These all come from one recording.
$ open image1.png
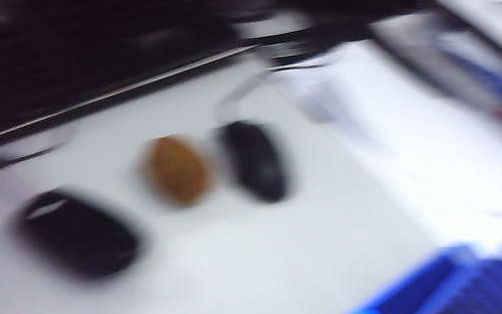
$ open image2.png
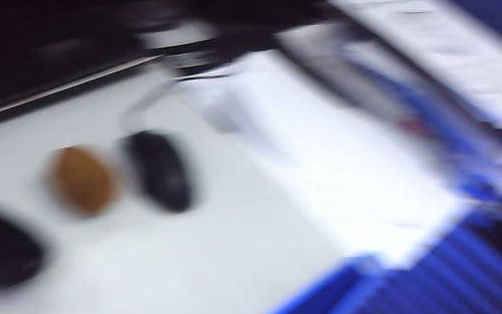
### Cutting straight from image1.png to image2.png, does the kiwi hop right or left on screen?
left

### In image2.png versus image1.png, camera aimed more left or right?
right

